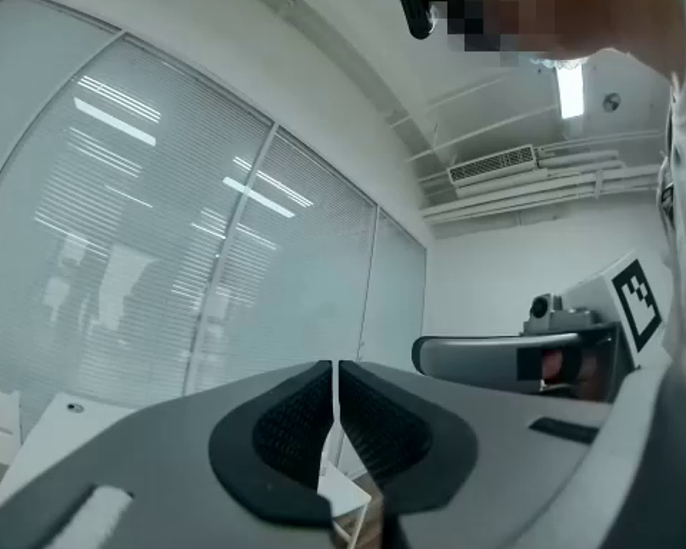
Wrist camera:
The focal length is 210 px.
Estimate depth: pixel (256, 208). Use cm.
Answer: 102.1
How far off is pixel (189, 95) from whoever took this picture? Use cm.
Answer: 72.2
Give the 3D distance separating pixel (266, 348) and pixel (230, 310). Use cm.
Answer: 26.9
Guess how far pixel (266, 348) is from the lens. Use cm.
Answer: 103.2
